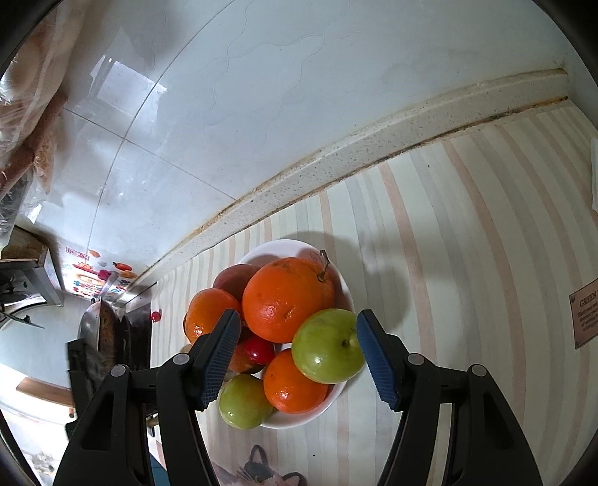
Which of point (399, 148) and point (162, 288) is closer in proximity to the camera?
point (399, 148)

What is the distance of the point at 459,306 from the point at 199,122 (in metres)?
0.30

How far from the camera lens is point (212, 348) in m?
0.08

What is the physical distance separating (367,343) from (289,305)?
8.7 cm

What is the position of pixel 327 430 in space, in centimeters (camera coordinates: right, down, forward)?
(3.1, 17.9, 18.3)

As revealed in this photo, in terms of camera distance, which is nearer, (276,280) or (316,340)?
(316,340)

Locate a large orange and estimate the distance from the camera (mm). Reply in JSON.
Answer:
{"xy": [284, 299], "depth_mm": 176}

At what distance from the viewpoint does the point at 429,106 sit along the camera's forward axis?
177mm

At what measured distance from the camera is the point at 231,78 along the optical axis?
15.8 centimetres

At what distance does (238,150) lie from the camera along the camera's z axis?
0.24m

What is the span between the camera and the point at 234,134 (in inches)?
8.69

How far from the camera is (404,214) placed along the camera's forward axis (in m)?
0.21

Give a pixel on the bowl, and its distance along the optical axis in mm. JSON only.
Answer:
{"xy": [346, 295], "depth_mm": 192}

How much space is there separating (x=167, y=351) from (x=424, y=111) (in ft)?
2.02

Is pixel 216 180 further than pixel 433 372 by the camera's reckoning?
Yes

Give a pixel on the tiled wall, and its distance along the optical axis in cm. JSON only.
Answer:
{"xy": [262, 112], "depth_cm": 19.9}

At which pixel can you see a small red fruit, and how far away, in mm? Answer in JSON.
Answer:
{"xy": [260, 350], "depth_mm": 199}

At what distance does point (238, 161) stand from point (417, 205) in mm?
209

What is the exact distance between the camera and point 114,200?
10.96 inches

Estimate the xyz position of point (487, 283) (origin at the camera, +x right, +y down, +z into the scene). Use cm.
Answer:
(16.0, 2.5, 14.3)

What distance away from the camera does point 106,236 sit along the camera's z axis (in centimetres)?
36.5

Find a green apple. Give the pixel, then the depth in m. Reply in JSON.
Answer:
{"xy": [327, 346], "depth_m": 0.134}
